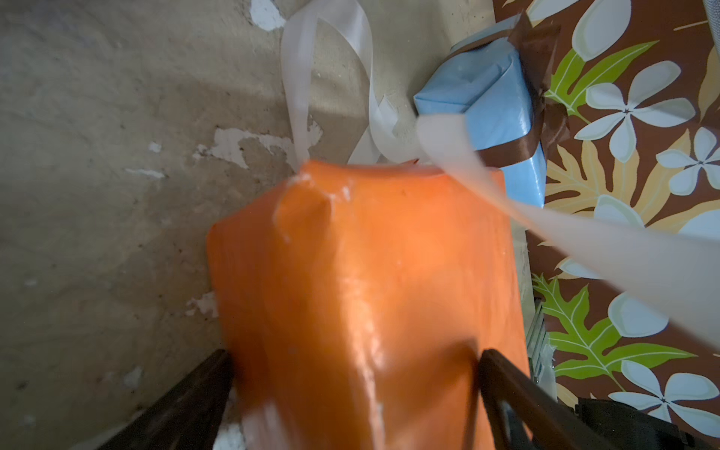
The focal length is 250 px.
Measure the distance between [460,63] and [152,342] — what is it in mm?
261

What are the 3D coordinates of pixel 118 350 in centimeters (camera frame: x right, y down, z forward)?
(-7.6, 3.8, 8.0)

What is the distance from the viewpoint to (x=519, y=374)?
3.11 inches

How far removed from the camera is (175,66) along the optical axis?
9.8 centimetres

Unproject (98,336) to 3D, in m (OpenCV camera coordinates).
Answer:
(-0.080, 0.033, 0.077)

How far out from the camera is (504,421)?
0.082m

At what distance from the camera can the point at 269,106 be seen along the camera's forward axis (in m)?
0.126

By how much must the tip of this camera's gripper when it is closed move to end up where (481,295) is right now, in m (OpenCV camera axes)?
(0.049, -0.023, 0.006)

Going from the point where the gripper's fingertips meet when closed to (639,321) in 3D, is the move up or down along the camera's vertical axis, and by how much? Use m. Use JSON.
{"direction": "down", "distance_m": 0.129}

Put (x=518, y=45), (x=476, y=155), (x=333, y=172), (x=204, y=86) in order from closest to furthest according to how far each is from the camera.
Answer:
(x=333, y=172)
(x=204, y=86)
(x=518, y=45)
(x=476, y=155)

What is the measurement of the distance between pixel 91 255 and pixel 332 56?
0.153 meters

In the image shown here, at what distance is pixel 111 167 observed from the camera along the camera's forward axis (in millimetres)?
83

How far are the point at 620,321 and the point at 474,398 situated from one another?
649mm

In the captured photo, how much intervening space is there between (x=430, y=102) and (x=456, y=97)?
0.021m

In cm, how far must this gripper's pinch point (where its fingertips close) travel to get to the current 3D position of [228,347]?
5.0

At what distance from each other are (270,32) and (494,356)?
0.170m

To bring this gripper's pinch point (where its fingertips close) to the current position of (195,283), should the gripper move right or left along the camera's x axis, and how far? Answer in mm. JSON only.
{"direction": "left", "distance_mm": 63}

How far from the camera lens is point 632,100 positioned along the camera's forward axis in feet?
1.483

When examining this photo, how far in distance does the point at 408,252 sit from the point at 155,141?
0.097m

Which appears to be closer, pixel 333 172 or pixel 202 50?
pixel 333 172

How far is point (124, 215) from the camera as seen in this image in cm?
8.4

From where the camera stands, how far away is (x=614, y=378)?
1.709 ft

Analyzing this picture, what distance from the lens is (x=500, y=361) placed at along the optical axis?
8.6cm

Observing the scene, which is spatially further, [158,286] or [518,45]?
[518,45]

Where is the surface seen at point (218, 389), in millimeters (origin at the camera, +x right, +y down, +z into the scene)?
(-48, 54, 87)

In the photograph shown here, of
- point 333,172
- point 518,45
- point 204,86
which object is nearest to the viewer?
point 333,172

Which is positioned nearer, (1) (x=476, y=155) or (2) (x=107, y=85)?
(2) (x=107, y=85)
